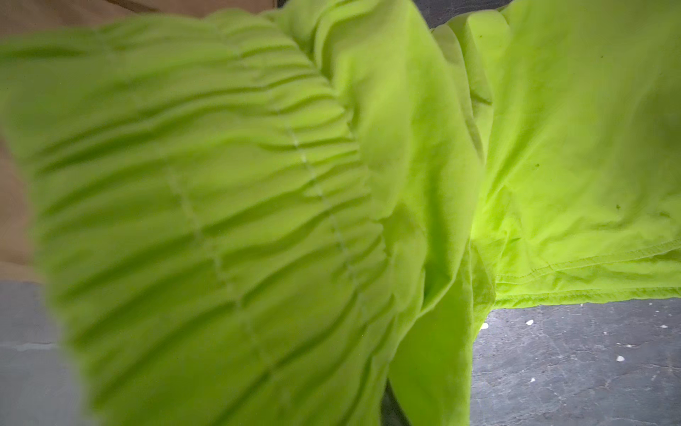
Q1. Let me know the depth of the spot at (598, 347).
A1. about 27.7 cm

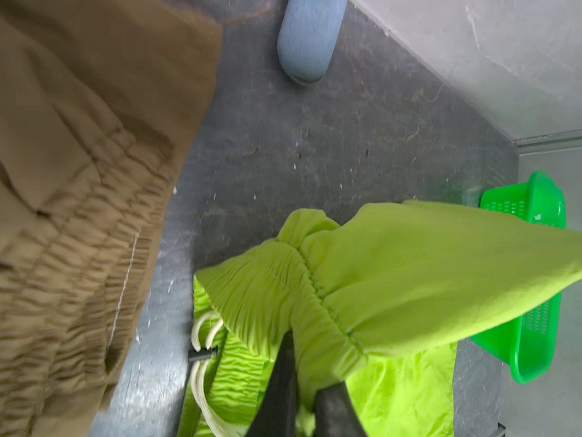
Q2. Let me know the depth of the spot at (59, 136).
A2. about 12.3 cm

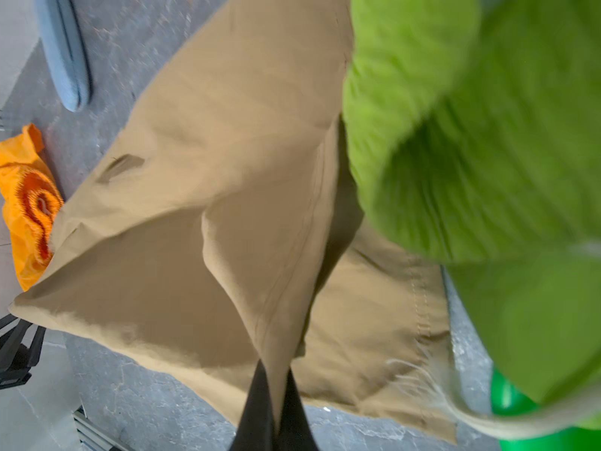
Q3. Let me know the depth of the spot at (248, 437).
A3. about 6.1 cm

